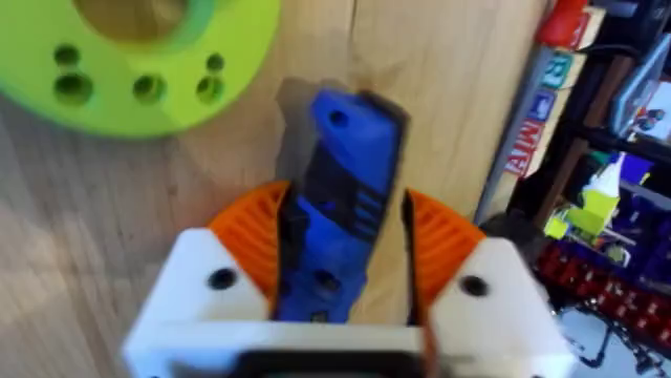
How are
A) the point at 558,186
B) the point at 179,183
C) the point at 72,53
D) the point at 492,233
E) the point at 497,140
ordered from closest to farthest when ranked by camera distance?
the point at 72,53 → the point at 179,183 → the point at 497,140 → the point at 492,233 → the point at 558,186

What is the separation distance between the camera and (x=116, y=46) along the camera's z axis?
0.106 metres

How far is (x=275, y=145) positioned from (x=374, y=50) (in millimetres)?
74

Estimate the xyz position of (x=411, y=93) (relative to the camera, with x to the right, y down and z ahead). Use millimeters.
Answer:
(45, -56, 241)

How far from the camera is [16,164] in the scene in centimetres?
11.6

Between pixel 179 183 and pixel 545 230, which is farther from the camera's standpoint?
pixel 545 230

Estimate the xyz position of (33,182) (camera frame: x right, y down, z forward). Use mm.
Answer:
(-97, 0, 121)

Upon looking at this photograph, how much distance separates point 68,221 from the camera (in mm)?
134

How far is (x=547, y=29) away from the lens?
0.316 m

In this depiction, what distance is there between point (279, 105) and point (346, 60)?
43mm

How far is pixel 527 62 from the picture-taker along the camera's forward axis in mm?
342

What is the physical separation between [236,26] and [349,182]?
7.9cm

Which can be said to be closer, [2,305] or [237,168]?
[2,305]

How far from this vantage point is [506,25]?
0.287 meters

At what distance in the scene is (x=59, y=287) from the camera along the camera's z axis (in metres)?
0.142

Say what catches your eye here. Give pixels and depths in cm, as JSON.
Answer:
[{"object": "blue-handled screwdriver", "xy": [341, 200], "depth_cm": 17.5}]

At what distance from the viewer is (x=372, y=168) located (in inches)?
6.69

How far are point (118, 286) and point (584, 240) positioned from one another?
1605 millimetres
